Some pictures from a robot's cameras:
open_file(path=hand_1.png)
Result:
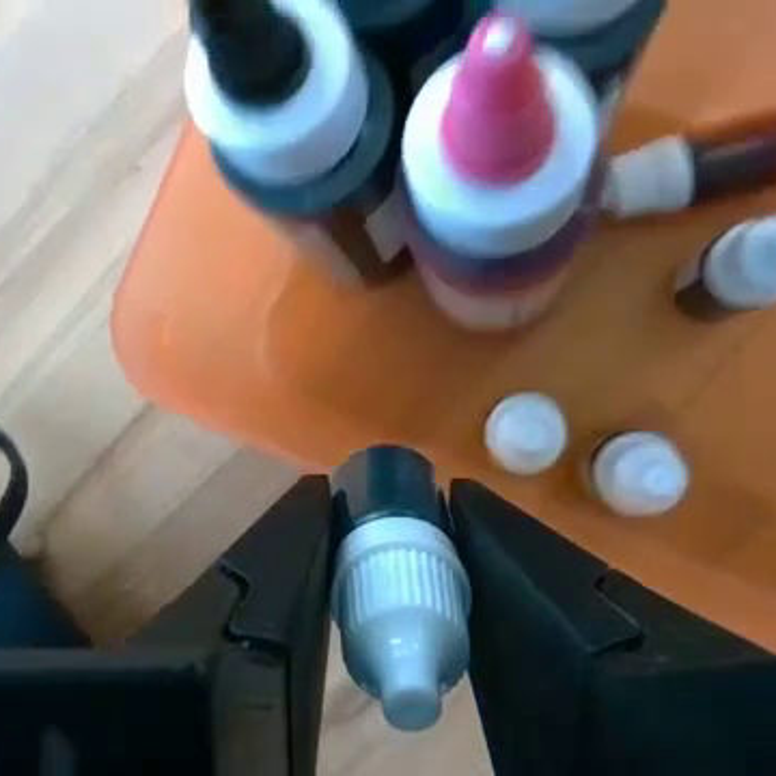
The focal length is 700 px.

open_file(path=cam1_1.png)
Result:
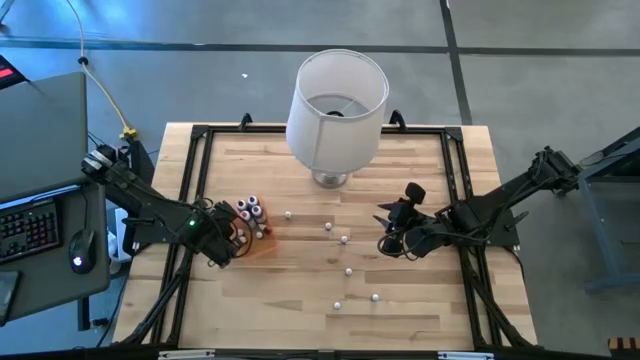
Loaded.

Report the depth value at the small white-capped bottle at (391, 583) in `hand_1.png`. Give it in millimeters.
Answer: 79 millimeters
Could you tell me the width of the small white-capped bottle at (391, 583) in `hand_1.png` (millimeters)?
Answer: 17 millimeters
